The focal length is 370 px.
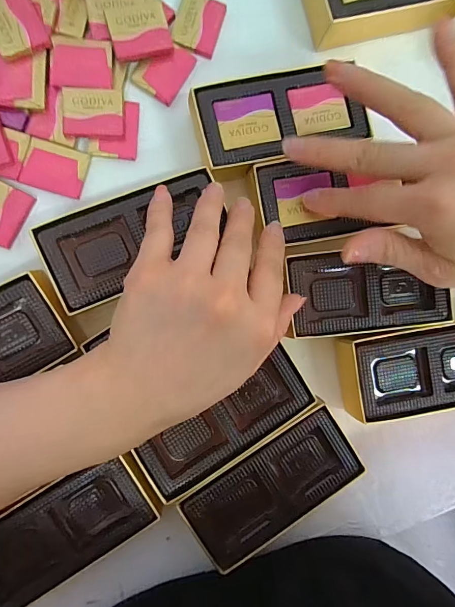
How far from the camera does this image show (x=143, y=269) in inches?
7.10

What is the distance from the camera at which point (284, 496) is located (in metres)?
0.246

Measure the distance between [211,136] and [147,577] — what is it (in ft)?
0.982

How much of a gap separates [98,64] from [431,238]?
0.773 ft

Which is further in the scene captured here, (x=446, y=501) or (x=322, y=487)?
(x=446, y=501)

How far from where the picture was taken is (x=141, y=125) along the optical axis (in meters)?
0.258

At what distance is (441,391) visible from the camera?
0.254 metres

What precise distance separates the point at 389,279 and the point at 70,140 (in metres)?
0.237

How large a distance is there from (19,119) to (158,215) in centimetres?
12.8

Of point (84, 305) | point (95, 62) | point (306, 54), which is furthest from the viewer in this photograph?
point (306, 54)

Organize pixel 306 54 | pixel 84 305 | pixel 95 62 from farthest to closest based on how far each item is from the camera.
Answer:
pixel 306 54, pixel 95 62, pixel 84 305

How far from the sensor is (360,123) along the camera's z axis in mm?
249

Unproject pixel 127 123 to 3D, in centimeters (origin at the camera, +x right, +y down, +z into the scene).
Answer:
(-6.9, -12.4, 25.2)

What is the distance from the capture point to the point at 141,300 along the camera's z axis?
0.174 metres

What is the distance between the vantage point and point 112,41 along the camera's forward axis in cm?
24.2

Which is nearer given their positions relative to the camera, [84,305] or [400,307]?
[84,305]

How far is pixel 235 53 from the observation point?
26.8cm

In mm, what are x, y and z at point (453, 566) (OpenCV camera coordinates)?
(629, 731, 1038)

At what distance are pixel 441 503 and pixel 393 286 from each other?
0.579ft

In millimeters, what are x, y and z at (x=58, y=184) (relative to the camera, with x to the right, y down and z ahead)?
(-113, -80, 248)

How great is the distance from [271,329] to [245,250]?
0.049m

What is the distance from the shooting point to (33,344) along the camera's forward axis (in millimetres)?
226
